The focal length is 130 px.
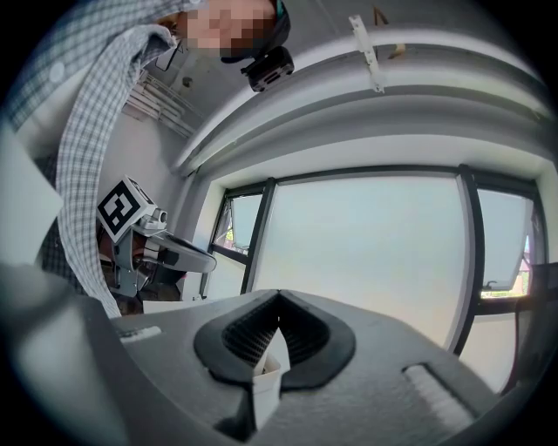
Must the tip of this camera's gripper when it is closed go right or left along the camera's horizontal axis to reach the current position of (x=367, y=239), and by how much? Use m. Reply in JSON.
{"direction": "right", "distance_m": 0.613}

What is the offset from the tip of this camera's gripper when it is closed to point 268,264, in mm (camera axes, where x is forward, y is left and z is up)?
(1116, 109, -352)

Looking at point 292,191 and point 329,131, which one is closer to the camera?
point 329,131

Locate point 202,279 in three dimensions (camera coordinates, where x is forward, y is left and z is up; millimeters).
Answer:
(1727, 1166, -861)

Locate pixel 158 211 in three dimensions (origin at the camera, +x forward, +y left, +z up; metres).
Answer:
(0.173, 0.203, 0.018)

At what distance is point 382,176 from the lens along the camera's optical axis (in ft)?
2.79

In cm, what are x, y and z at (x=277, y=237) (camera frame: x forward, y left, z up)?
(124.6, 2.4, -14.6)

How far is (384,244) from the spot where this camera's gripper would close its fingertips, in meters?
0.95

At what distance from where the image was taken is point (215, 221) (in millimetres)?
1888

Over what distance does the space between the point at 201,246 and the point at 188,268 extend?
1.89m

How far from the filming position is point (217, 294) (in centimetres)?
154.0

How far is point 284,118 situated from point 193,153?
1.81 meters

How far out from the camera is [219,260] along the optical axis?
1.69 metres

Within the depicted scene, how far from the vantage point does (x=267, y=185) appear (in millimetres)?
1402

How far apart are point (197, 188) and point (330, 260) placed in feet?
8.01

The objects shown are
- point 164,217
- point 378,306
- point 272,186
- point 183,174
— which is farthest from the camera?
point 183,174

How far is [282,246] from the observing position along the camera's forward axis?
1189mm

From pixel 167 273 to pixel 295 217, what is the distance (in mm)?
1086

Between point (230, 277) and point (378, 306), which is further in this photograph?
point (230, 277)

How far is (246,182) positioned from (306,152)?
3.182 ft

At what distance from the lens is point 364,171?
890 mm

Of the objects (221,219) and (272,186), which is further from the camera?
(221,219)

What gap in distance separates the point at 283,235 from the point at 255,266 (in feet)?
1.37

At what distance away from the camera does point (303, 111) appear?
2.662 feet

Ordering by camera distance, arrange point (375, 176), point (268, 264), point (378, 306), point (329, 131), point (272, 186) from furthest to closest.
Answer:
point (272, 186)
point (268, 264)
point (375, 176)
point (329, 131)
point (378, 306)

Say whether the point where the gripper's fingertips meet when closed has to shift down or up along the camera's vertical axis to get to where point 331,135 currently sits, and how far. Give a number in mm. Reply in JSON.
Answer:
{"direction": "up", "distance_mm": 652}

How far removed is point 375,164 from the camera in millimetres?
822
